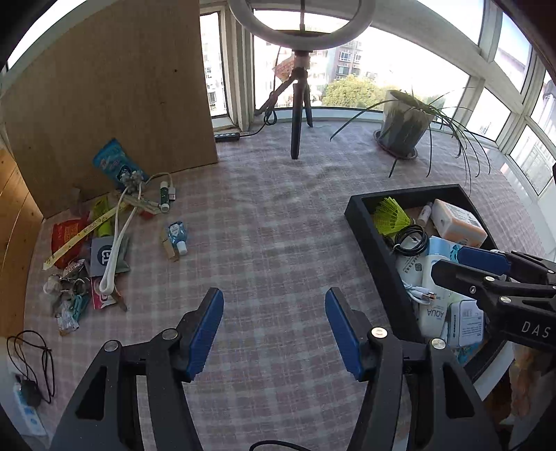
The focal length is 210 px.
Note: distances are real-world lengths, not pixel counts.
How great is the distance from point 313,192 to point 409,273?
205 mm

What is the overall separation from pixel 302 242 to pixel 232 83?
1.216 feet

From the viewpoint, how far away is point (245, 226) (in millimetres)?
322

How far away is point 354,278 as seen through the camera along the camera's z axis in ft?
0.922

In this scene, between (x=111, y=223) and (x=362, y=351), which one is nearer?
(x=362, y=351)

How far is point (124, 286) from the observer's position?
263 mm

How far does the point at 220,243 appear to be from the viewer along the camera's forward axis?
30.6 centimetres

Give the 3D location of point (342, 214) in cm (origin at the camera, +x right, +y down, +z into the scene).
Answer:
(10.9, -3.3, 33.8)

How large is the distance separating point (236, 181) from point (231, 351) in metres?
0.276

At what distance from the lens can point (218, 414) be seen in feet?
0.602

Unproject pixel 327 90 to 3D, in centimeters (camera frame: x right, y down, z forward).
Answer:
(13.6, -38.2, 45.9)

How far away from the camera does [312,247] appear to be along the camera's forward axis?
305 mm

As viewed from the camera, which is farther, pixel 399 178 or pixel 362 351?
pixel 399 178

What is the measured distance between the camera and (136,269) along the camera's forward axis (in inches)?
10.97

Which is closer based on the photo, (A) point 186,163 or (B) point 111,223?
(B) point 111,223

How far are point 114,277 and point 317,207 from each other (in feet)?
1.114

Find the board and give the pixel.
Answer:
[115, 94]

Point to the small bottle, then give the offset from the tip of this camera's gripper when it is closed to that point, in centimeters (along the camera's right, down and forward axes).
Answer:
(176, 236), offset (-14.6, -3.2, 16.2)

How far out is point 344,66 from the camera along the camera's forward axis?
398 millimetres
